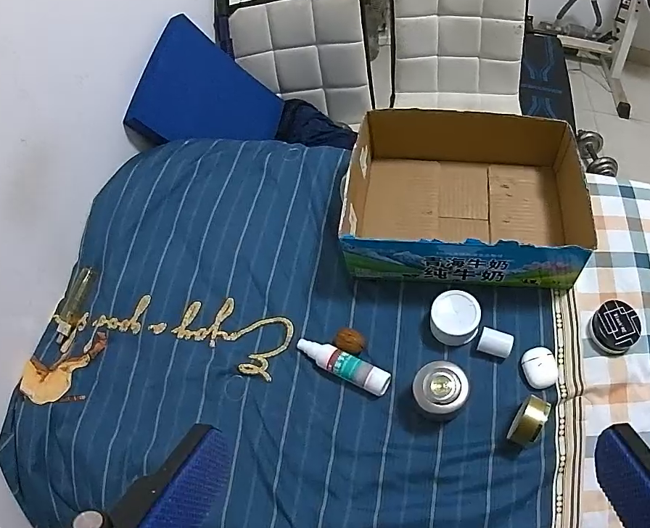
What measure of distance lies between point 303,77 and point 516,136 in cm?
71.7

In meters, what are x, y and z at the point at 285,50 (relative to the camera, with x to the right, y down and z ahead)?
(-0.128, -0.578, 1.112)

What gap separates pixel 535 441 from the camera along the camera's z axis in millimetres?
470

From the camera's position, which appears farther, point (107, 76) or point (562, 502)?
point (107, 76)

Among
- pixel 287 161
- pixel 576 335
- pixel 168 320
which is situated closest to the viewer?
pixel 576 335

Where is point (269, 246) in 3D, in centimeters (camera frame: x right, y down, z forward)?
(-8.7, -2.7, 68.8)

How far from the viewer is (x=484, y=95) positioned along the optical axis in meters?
1.249

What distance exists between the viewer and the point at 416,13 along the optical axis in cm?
109.2

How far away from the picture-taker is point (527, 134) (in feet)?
2.076

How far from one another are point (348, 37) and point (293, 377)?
88.9 cm

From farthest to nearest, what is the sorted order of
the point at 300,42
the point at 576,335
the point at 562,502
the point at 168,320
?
the point at 300,42 > the point at 168,320 > the point at 576,335 > the point at 562,502

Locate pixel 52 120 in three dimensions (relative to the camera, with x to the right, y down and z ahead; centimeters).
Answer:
(-47.9, -24.7, 63.3)

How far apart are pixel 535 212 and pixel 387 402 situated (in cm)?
37.5

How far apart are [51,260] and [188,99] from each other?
1.490 ft

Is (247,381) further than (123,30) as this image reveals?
No

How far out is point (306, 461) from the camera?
1.681ft

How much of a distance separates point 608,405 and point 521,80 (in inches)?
61.82

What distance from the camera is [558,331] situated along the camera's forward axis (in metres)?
0.538

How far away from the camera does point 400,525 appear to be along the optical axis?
44.8cm

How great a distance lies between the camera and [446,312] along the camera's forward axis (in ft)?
1.810

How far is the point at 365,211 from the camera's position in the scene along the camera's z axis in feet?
2.285

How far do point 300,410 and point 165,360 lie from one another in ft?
0.726
